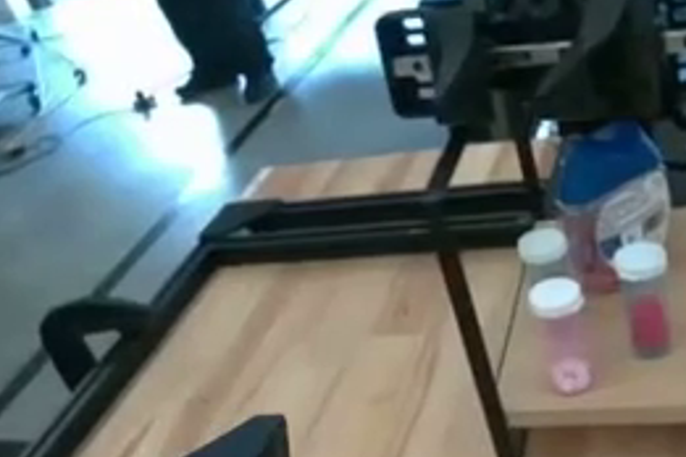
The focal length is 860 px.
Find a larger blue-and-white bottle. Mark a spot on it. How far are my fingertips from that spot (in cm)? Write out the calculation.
Where the fingertips would meet: pixel (518, 451), depth ≈ 11.0 cm
Larger blue-and-white bottle: pixel (608, 187), depth ≈ 48.3 cm
Forward = object depth − fingertip depth = 48.3 − 11.0 = 37.3 cm
Right of the fingertips ≈ 8.5 cm
Down from the fingertips ≈ -8.4 cm
Total distance = √(forward² + right² + down²) = √(37.3² + 8.5² + (-8.4)²) = 39.2 cm
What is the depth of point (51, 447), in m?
0.586
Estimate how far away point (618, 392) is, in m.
0.453
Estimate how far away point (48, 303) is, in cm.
262.7
